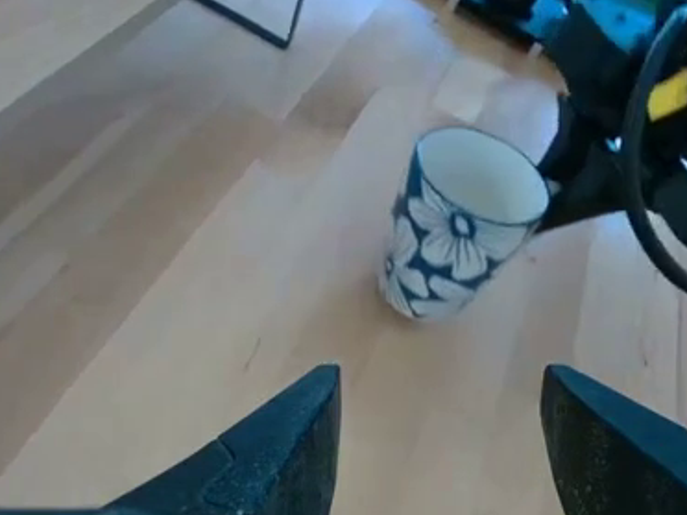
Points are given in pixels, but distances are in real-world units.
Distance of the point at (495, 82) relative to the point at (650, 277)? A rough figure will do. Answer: 10 in
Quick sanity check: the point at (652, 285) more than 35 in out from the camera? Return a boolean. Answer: false
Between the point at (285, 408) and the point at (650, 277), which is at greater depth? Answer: the point at (650, 277)
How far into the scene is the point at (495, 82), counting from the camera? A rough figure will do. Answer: 25 in
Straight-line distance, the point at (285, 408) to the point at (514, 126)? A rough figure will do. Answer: 22 in
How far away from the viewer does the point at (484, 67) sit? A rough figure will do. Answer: 25 in
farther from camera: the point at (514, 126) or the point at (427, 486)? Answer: the point at (514, 126)
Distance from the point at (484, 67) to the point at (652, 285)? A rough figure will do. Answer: 11 in
